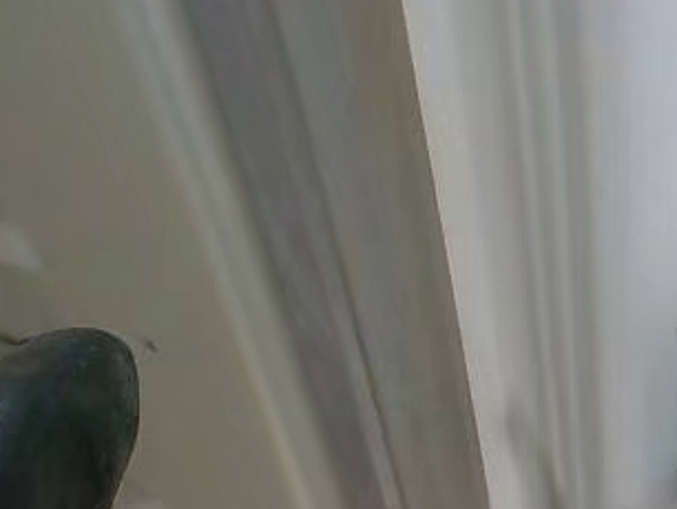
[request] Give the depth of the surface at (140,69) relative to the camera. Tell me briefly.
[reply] 21.6 cm from the camera.
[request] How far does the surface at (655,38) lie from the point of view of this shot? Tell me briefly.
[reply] That's 7.8 cm.
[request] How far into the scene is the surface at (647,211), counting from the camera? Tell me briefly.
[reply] Depth: 8.5 cm.
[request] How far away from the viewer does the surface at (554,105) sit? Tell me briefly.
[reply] 8.4 cm.
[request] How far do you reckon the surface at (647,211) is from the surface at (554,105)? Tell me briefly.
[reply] Approximately 1.4 cm.
